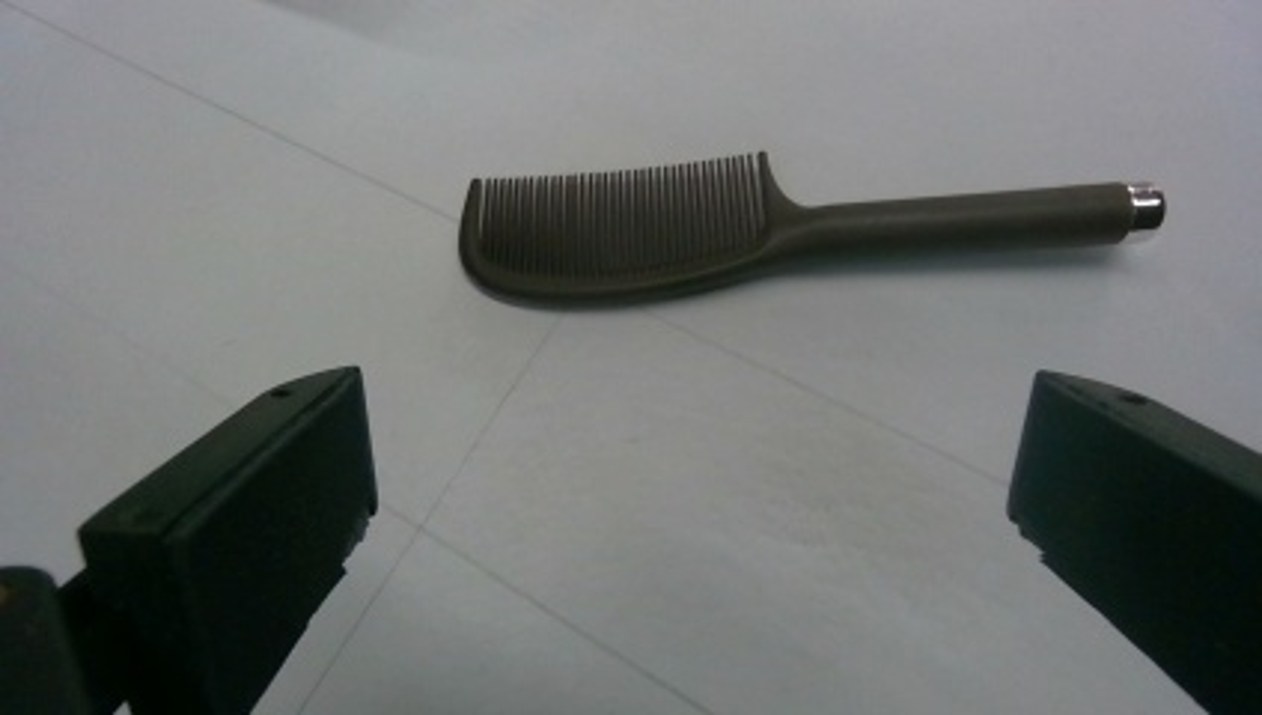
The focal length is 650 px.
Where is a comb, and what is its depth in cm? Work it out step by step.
Position in the image: (641, 230)
Edges: (463, 248), (1141, 184)
Span in the image = √((1141 − 463)² + (248 − 184)²) = 681 px
Real span ≈ 21.5 cm
Distance = focal length × real span ÷ span in the image = 650 × 21.5 ÷ 681 = 20.5 cm
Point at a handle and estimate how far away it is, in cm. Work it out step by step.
Position in the image: (1093, 215)
Edges: (774, 239), (1163, 209)
Span in the image = √((1163 − 774)² + (239 − 209)²) = 390 px
Real span ≈ 11.4 cm
Distance = focal length × real span ÷ span in the image = 650 × 11.4 ÷ 390 = 19.0 cm
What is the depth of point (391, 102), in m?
0.253
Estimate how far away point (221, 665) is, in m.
0.061
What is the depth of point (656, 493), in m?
0.189
